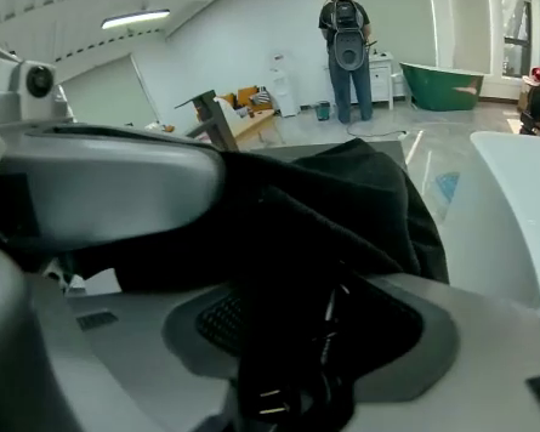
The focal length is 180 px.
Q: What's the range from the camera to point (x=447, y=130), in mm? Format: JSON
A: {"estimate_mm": 1301}
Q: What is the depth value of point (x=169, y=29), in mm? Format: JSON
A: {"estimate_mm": 2855}
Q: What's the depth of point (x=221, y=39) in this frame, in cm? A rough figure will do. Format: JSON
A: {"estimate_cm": 269}
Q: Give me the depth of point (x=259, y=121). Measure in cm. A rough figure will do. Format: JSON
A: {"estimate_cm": 196}
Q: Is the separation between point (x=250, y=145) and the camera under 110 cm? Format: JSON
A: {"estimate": false}
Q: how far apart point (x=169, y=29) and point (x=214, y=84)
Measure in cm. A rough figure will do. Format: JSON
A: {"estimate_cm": 197}
